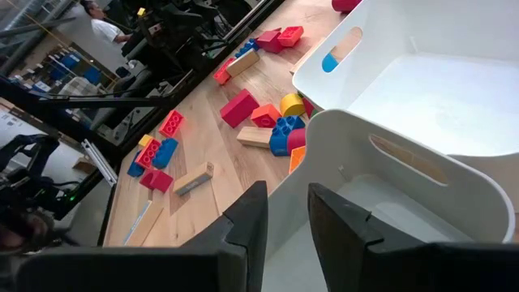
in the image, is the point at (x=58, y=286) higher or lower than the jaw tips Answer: lower
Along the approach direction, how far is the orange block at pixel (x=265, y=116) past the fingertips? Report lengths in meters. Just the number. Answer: 0.260
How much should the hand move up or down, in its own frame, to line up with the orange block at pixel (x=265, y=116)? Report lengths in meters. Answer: 0.032 down
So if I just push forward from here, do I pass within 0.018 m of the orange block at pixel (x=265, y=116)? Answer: no
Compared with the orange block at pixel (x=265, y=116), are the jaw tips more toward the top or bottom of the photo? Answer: bottom
